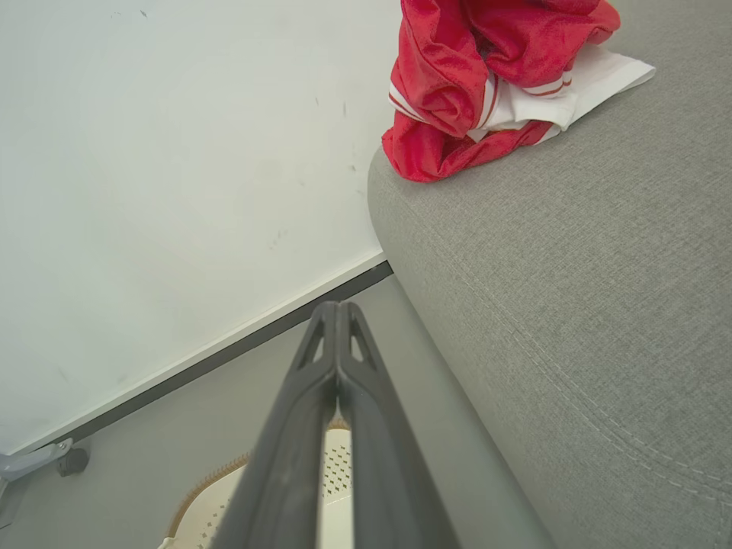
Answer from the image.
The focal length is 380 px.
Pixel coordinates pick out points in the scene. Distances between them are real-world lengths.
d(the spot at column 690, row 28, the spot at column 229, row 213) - 628 mm
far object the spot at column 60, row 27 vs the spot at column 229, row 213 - The spot at column 229, row 213
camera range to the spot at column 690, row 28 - 308 mm
